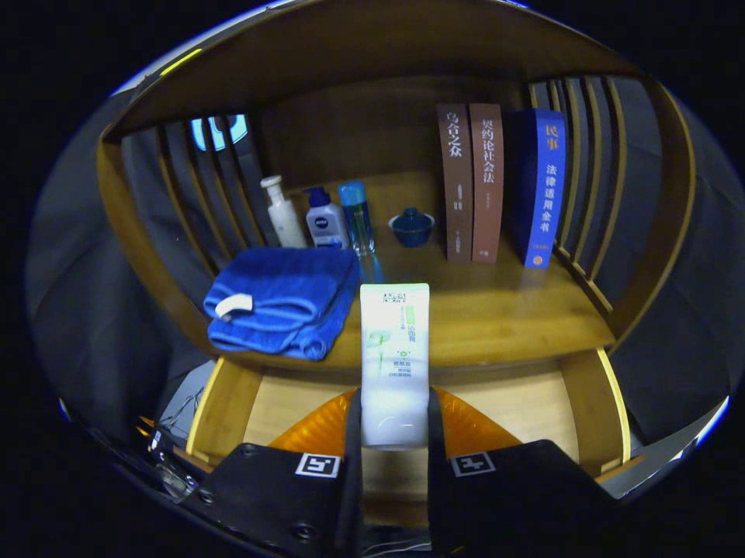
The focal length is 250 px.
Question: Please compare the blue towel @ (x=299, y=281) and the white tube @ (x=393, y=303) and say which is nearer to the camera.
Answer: the white tube

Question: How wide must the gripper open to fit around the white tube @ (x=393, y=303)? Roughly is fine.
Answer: 4 centimetres

